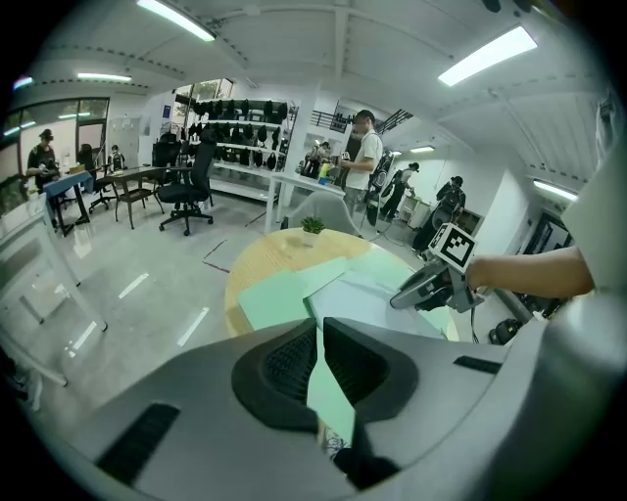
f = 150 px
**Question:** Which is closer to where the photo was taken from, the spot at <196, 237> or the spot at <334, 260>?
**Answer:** The spot at <334, 260>

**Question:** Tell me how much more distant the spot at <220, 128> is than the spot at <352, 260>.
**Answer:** 1.48m

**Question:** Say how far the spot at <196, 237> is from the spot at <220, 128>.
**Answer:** 2.09m

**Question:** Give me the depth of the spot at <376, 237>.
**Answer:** 2.90m

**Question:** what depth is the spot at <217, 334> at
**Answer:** 0.73m

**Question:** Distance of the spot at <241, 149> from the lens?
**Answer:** 2.20m

